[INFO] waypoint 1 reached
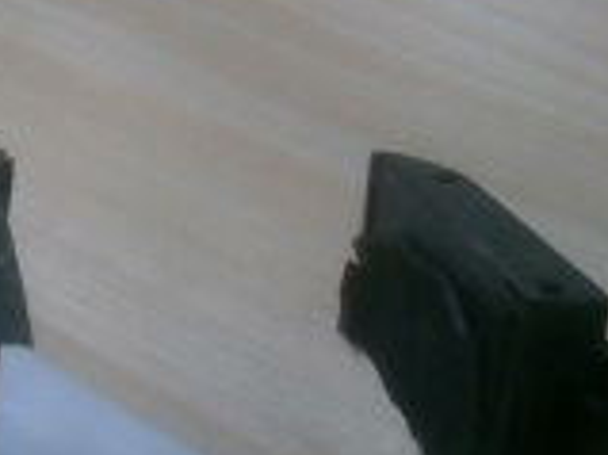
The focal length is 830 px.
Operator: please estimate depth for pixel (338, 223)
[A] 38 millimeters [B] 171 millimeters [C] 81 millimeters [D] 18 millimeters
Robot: [B]
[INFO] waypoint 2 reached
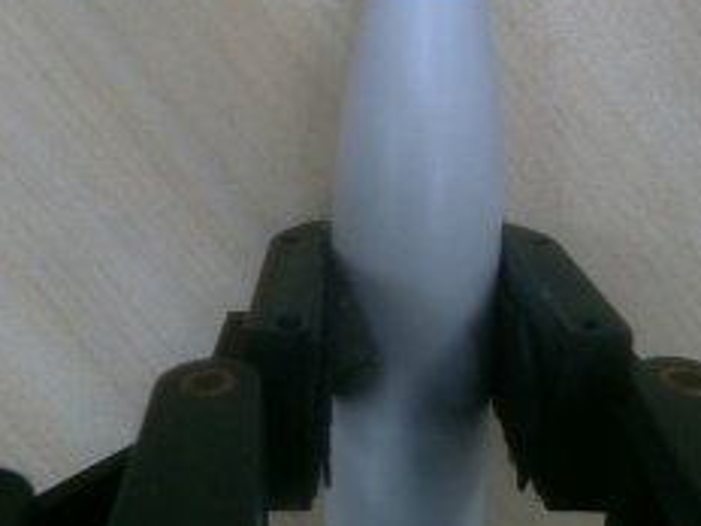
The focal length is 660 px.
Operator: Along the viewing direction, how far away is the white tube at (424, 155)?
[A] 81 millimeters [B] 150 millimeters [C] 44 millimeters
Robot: [A]
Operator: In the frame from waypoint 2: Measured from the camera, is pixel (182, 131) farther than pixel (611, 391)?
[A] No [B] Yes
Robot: [B]
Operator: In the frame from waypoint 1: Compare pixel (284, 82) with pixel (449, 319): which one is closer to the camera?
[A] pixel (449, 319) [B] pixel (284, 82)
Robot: [A]
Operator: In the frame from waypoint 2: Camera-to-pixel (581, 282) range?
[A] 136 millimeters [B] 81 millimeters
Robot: [B]
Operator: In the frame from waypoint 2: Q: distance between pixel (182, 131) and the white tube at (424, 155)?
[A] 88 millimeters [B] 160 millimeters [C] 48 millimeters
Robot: [C]
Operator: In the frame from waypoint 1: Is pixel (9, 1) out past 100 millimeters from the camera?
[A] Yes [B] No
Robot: [A]
